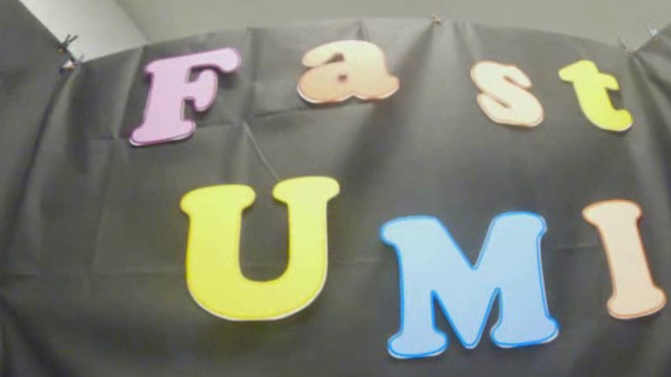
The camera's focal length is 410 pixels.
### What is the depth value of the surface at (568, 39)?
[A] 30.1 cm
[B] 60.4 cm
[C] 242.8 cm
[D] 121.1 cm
[D]

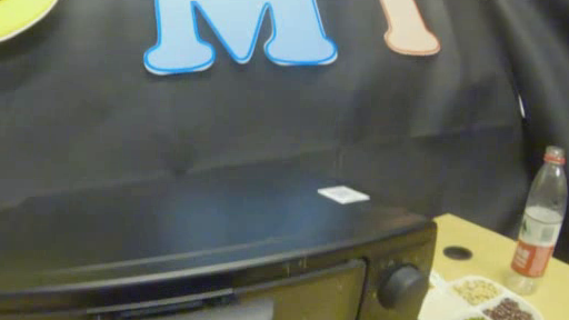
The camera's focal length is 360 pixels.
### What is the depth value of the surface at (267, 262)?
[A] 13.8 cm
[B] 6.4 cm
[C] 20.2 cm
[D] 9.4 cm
[C]

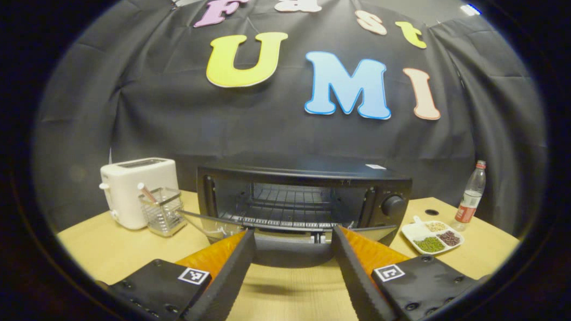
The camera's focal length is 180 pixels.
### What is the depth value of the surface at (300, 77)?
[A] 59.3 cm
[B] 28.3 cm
[A]

